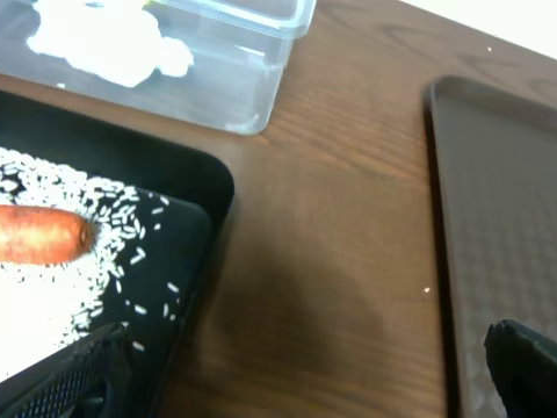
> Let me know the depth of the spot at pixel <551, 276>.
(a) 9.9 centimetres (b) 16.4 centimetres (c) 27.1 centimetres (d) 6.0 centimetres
(c) 27.1 centimetres
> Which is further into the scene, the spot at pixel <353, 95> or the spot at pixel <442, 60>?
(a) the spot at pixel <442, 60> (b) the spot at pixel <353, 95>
(a) the spot at pixel <442, 60>
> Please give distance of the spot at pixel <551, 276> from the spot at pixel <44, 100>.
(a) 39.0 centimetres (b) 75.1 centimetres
(a) 39.0 centimetres
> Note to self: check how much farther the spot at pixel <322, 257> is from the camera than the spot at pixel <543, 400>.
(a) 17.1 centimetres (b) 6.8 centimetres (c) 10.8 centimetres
(a) 17.1 centimetres
